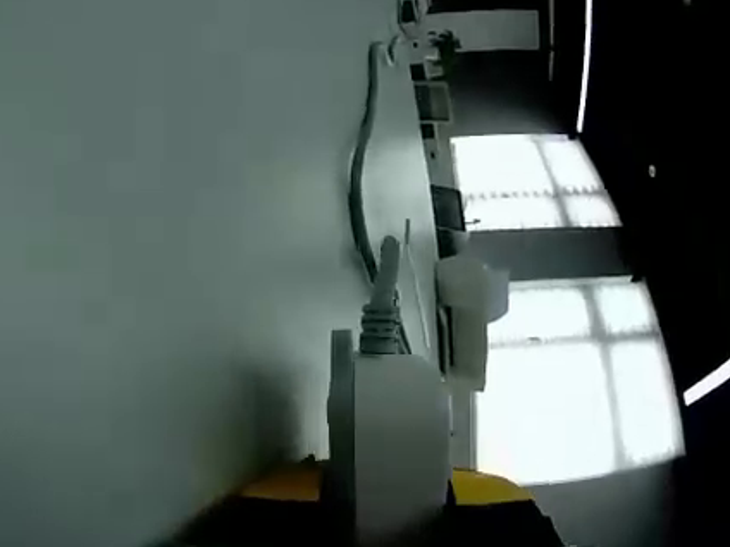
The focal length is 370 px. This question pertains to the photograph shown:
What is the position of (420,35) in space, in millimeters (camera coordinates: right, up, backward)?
(445, 2036, -2567)

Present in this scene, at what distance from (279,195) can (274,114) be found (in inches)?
1.26

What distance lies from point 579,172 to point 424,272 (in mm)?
4155

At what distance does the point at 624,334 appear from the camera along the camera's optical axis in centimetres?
256.5

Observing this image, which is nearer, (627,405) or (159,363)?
(159,363)

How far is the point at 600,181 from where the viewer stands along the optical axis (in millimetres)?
3595

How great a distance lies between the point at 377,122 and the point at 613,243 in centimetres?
373.2

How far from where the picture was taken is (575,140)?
4107 mm

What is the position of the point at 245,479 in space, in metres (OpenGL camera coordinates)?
(-0.034, -0.056, -0.085)

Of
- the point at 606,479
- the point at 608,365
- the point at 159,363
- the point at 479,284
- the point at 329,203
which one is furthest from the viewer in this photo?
the point at 608,365

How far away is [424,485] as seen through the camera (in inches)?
3.14

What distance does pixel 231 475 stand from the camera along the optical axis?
0.265 feet

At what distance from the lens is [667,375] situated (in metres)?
2.227

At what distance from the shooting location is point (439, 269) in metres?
1.151

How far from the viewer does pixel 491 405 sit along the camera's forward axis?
8.510 ft

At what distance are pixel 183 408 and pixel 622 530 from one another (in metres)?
3.163

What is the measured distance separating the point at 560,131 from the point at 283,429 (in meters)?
5.423

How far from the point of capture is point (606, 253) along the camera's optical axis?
3034mm

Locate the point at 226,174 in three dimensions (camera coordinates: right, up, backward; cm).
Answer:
(-3.9, 2.8, -9.5)

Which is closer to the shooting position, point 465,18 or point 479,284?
point 479,284

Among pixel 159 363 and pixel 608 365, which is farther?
pixel 608 365

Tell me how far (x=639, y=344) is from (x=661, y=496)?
4.481 ft

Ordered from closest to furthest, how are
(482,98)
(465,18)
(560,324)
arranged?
(560,324)
(465,18)
(482,98)
